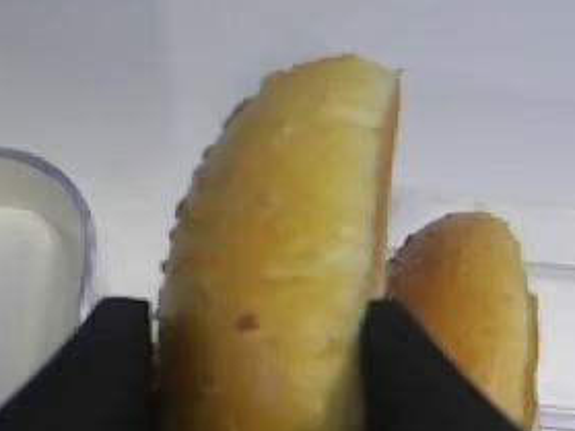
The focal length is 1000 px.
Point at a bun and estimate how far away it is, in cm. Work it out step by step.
Location: (281, 238)
Opposite edges: (160, 355), (357, 368)
Size in pixels = sqrt((357 - 160)^2 + (368 - 355)^2) = 197 px
Real size: about 2.2 cm
Depth = focal length * real size / size in pixels = 1000 * 2.2 / 197 = 11.2 cm
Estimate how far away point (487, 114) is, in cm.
33.0
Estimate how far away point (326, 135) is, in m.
0.120
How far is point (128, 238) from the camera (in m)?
0.313
